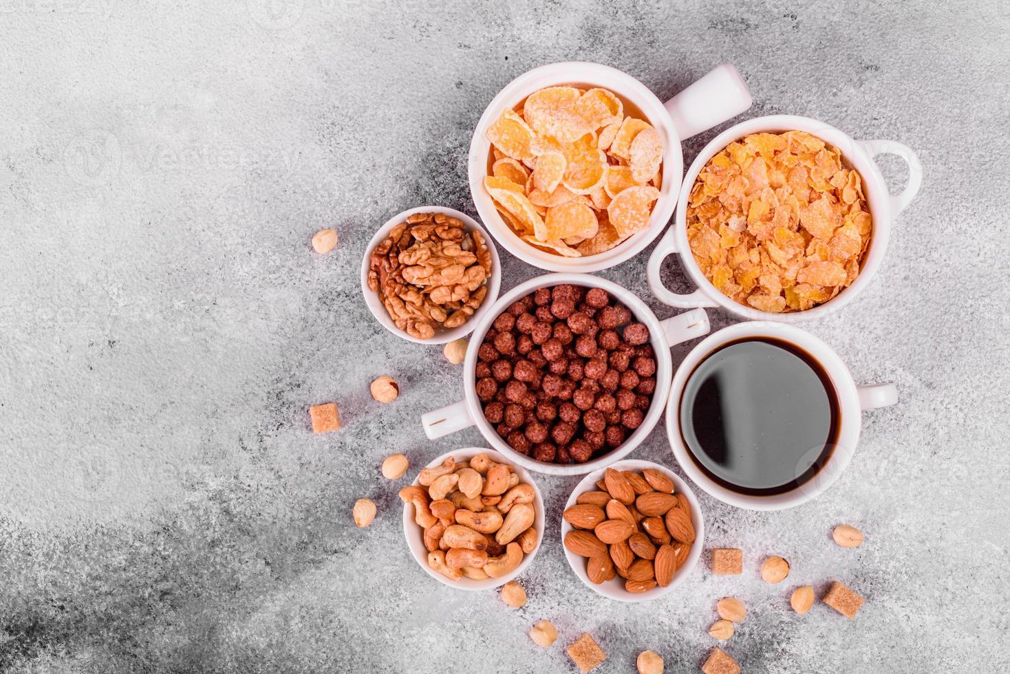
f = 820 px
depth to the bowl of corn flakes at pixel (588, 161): 46.3 cm.
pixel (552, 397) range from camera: 48.6 cm.
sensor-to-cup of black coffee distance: 49.1 cm.
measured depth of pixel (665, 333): 47.8 cm.
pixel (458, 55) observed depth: 52.8 cm.
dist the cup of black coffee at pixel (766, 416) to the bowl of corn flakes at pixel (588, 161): 18.4 cm.
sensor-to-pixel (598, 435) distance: 47.7 cm.
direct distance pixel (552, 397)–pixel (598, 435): 3.5 cm.
